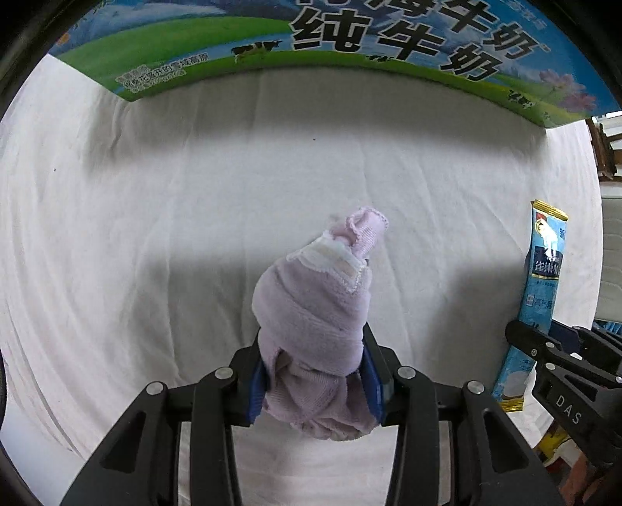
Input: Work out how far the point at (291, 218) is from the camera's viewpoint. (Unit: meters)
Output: 0.098 m
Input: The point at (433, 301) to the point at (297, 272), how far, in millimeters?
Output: 68 mm
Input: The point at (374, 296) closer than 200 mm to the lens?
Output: Yep
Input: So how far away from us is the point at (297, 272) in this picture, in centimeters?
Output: 7.6 cm
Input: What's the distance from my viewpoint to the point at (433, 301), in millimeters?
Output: 101 mm
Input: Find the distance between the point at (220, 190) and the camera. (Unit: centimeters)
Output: 9.7 cm
